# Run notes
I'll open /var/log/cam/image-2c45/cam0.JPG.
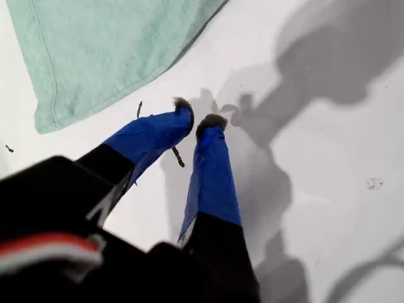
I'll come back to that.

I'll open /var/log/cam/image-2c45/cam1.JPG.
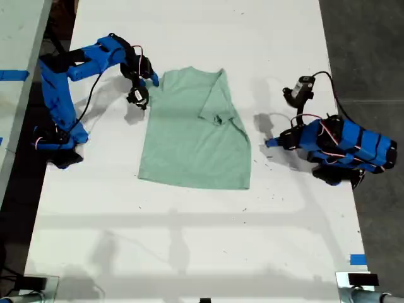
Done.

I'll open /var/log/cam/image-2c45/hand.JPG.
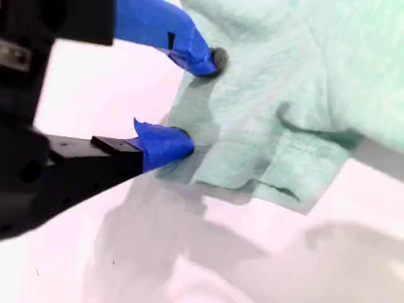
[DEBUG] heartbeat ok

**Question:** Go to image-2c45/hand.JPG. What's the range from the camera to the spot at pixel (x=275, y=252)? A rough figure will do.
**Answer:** approximately 0.11 meters

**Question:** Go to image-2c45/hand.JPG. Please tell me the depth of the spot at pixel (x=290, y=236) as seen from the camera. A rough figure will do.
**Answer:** approximately 0.10 meters

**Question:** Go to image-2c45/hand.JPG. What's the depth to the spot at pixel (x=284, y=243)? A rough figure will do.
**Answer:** approximately 0.10 meters

